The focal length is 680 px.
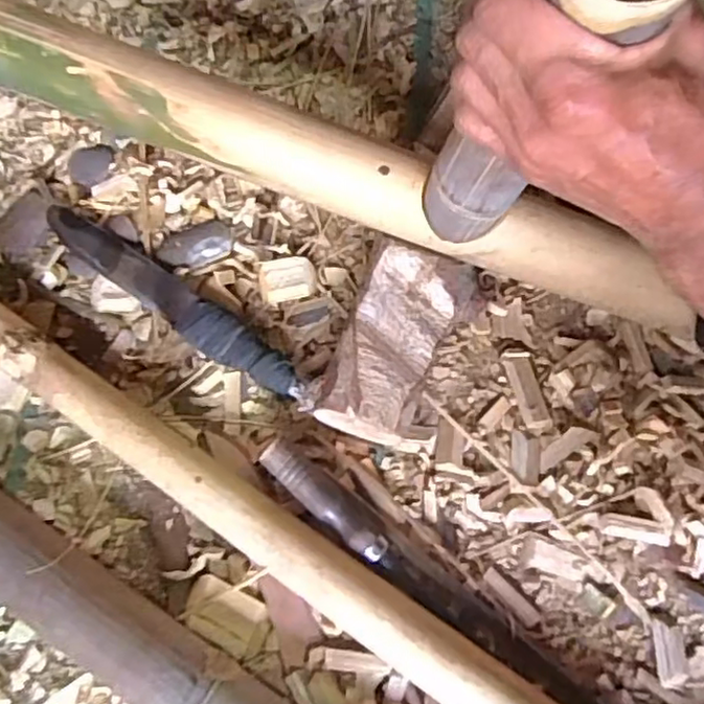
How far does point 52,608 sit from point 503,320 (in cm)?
37.3

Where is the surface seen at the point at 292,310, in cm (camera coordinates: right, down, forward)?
(-4.8, -3.7, 55.5)

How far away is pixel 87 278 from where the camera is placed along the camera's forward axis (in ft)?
1.85

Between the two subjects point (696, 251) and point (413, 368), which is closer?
point (696, 251)

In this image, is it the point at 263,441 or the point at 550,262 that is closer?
the point at 550,262

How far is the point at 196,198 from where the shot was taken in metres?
0.58

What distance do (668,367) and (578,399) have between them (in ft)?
0.25

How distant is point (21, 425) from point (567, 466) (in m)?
0.42

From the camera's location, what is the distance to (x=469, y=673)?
45.8 centimetres

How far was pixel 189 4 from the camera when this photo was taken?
621 mm

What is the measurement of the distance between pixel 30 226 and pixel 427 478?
0.39m

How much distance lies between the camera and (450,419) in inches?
21.05

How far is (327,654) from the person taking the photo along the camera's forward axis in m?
0.50

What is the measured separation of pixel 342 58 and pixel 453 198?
0.27m

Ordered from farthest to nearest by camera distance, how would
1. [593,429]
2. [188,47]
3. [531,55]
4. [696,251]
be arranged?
[188,47], [593,429], [696,251], [531,55]

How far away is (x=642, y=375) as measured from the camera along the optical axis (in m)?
0.53

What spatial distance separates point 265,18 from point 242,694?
54.8 centimetres

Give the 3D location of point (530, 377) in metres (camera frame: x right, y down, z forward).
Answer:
(0.139, 0.016, 0.532)

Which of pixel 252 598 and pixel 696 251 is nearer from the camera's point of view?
pixel 696 251

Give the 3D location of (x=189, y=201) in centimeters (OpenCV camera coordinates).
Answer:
(-13.8, -13.1, 57.6)

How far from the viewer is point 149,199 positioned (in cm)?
57.6

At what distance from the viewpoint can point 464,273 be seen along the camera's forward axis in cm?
51.4

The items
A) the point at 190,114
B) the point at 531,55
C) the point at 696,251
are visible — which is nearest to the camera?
the point at 531,55
